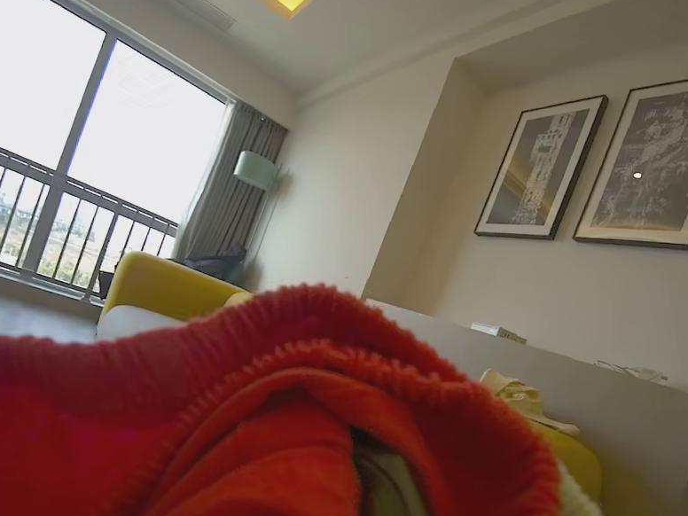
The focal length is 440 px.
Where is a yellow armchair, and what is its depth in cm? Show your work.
Location: (157, 285)
Opposite edges: (111, 284), (240, 288)
Size in pixels = √((240 − 111)² + (288 − 284)²) = 129 px
Actual size ≈ 67.6 cm
Distance = focal length × actual size / size in pixels = 440 × 67.6 / 129 = 230.6 cm
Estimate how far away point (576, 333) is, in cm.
145.1
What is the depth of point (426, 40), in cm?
221.6
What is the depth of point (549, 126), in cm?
182.4
